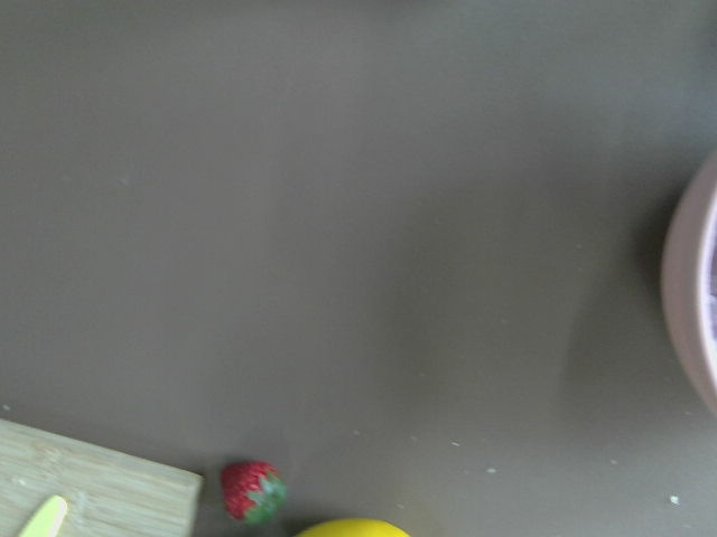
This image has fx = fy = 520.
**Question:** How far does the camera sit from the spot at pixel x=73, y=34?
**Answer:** 0.305 meters

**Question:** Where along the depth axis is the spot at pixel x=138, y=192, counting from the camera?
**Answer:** 0.303 meters

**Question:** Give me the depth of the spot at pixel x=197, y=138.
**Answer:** 0.299 meters

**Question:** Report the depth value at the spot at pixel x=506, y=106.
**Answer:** 0.283 meters

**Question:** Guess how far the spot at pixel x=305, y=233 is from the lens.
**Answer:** 0.295 meters

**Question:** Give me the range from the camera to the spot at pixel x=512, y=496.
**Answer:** 0.286 meters

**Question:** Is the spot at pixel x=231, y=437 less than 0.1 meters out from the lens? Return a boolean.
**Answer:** false

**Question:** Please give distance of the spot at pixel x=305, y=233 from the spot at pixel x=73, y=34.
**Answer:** 0.183 meters

